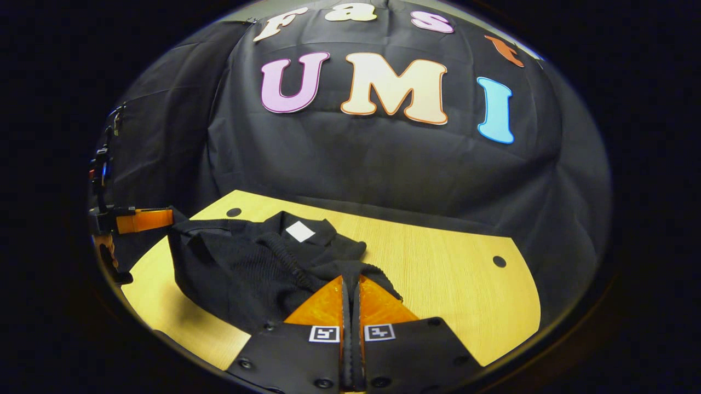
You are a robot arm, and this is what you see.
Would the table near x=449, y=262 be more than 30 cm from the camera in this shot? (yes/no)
Yes
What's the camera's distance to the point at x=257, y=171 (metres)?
0.699 m
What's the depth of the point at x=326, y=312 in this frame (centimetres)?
9.1 cm
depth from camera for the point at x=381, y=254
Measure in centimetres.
39.6 cm
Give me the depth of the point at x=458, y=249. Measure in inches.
16.4 in
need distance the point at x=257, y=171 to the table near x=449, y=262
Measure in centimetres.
79.7 cm
